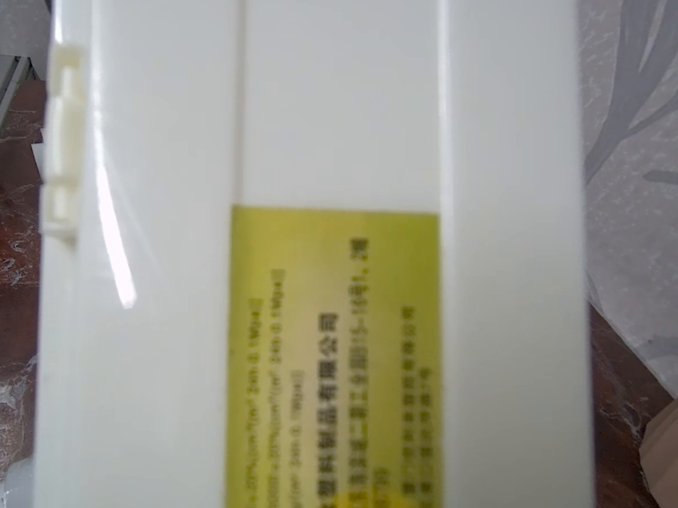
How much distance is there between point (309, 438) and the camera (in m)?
0.051

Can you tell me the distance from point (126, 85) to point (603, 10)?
673 millimetres

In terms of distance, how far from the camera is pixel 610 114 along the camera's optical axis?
55.2cm

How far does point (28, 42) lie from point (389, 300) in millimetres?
795

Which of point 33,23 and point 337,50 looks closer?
point 337,50

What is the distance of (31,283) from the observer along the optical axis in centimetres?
32.7

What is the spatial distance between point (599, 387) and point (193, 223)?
0.504 m

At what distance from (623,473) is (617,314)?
22.2cm

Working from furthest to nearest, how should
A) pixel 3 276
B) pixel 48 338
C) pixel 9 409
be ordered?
pixel 3 276 > pixel 9 409 > pixel 48 338

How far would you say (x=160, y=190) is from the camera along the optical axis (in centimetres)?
5.1

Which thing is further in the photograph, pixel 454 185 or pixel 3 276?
pixel 3 276

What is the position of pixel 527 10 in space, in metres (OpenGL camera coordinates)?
(0.028, 0.034, -0.065)

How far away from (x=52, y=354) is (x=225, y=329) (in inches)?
0.97

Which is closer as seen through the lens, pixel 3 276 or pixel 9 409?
pixel 9 409

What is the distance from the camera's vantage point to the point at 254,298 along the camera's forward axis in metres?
0.052

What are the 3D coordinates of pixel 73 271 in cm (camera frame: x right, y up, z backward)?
(-3.7, -0.2, -4.9)

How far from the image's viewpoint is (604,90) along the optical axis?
0.558 meters

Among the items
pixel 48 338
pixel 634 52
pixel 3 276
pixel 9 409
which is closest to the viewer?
pixel 48 338

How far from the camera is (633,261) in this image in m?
0.531

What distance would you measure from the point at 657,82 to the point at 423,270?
1.966 ft

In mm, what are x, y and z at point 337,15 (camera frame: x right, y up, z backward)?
(-1, 33, -59)

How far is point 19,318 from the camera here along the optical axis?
0.302 m

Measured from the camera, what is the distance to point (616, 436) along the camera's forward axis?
0.406 meters
